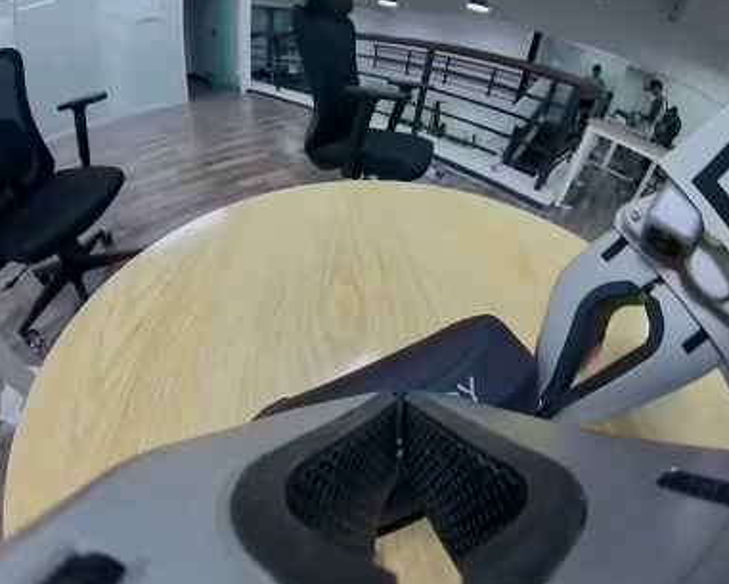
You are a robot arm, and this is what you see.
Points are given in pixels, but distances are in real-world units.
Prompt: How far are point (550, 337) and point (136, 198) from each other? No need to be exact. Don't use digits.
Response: Two hundred fourteen centimetres.

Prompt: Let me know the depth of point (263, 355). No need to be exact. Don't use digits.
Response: Eighteen centimetres.

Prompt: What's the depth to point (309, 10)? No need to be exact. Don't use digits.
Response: Seventy-nine centimetres.

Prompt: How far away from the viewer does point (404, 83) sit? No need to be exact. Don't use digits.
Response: One hundred eighteen centimetres.

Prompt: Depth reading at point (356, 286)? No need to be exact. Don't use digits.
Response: Twenty-three centimetres.

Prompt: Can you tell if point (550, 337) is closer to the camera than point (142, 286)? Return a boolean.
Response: True

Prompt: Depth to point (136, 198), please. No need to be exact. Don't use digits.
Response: One hundred fifty-two centimetres.

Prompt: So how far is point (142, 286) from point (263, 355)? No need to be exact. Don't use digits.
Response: Twelve centimetres.

